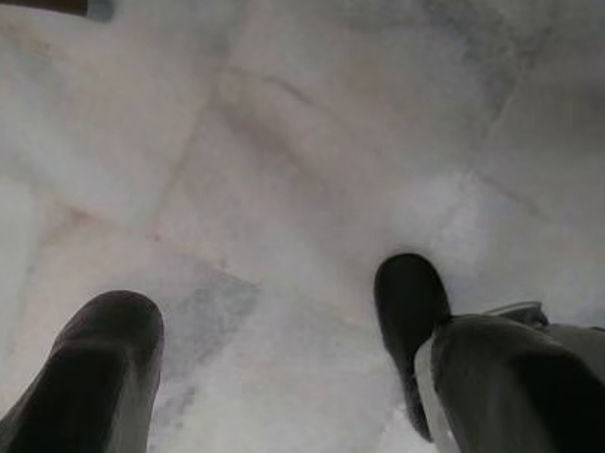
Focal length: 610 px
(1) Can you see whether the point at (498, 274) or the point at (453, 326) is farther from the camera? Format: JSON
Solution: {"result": "point at (498, 274)"}
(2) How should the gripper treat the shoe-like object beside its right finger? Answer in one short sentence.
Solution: Keep clear of it and don't squeeze it, as it may be on someone's foot.
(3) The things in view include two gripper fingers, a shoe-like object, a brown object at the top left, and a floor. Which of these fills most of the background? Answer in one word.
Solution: Floor
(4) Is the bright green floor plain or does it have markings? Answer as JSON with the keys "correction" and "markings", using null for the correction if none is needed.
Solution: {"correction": "The floor is not bright green; it is a pale whitish grey.", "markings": "It has darker, marble-like streaks."}
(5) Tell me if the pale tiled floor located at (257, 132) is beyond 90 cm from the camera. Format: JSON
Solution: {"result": false}
